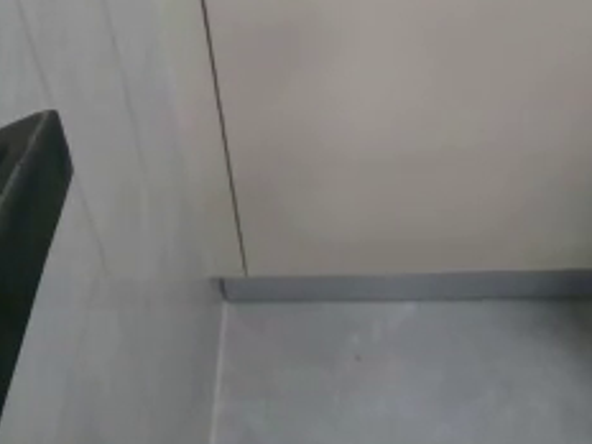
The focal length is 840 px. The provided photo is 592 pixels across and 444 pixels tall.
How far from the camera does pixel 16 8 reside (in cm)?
31.2

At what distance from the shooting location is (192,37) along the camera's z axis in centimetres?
59.4

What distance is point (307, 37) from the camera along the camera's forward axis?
23.40 inches

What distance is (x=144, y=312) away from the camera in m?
0.53

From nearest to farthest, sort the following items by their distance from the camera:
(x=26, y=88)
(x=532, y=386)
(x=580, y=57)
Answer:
(x=26, y=88)
(x=580, y=57)
(x=532, y=386)

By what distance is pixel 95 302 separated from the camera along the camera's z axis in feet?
1.40

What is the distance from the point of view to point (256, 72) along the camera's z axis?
0.62 meters

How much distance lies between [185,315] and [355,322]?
0.859ft

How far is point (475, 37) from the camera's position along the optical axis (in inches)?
23.25

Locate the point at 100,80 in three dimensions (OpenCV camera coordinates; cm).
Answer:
(-10.0, -7.3, 42.6)

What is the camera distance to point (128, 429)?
0.50 metres

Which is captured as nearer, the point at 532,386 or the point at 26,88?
the point at 26,88

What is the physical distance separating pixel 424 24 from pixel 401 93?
2.55 inches

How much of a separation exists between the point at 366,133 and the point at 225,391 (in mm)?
320

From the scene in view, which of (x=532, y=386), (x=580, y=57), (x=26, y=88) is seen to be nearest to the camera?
(x=26, y=88)

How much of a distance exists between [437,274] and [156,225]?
1.301ft

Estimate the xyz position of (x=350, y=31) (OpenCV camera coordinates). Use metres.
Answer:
(0.040, -0.137, 0.589)

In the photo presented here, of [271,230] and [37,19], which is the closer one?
[37,19]

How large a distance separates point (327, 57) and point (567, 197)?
25.7 centimetres

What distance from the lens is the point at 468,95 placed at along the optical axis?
24.86 inches

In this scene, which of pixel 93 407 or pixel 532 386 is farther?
pixel 532 386

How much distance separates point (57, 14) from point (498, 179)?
44.1cm

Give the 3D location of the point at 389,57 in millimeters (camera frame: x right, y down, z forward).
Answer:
(69, -122, 606)
